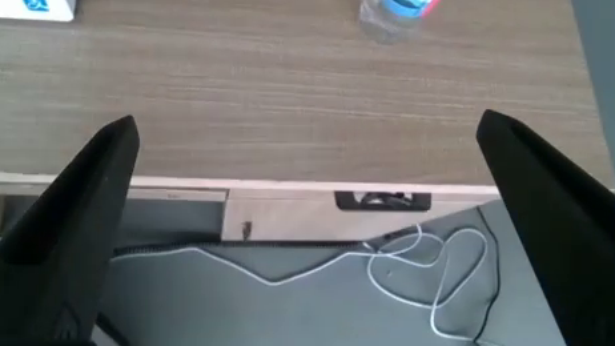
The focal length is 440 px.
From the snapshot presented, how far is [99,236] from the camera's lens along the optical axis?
0.090 m

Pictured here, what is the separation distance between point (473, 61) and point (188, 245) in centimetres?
76.2

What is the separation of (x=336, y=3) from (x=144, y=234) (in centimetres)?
76.0

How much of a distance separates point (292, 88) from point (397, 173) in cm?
12.2

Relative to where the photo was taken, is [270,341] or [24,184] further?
[270,341]

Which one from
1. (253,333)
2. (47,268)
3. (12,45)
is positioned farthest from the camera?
(253,333)

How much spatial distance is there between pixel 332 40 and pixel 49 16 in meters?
0.253

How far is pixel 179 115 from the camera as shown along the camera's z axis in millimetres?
361

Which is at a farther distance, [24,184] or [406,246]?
[406,246]

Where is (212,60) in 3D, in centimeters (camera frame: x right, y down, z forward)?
(-8.6, -10.1, 38.1)

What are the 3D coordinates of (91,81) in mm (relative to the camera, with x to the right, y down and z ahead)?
(-182, -77, 349)

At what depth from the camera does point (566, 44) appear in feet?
1.610

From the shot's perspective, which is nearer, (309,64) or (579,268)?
(579,268)

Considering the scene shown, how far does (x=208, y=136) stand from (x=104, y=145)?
0.266m

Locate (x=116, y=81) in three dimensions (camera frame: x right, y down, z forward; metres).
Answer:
(-0.162, -0.078, 0.354)

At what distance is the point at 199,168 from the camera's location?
1.163 feet

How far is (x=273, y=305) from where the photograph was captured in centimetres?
101.1

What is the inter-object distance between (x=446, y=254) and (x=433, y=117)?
0.792 metres

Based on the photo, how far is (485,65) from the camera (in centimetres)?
45.5

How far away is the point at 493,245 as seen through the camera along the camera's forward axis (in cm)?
117.5

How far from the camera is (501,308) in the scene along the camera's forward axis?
3.687ft

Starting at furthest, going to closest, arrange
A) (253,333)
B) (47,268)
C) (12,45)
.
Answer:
(253,333)
(12,45)
(47,268)

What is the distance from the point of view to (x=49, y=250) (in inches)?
2.97
